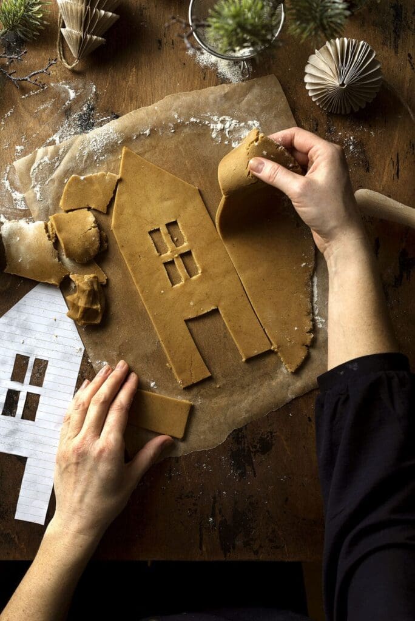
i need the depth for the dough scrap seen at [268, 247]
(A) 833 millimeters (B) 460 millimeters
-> A
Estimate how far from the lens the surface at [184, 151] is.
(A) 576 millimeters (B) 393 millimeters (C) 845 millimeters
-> C
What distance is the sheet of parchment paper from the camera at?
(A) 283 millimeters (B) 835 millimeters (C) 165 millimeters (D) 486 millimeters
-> B
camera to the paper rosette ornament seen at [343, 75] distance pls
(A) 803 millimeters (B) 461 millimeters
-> A
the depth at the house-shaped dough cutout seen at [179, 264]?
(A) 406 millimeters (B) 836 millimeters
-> B
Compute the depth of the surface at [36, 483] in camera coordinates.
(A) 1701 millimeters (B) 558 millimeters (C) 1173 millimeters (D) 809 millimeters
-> D
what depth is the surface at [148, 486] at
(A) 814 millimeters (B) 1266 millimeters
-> A
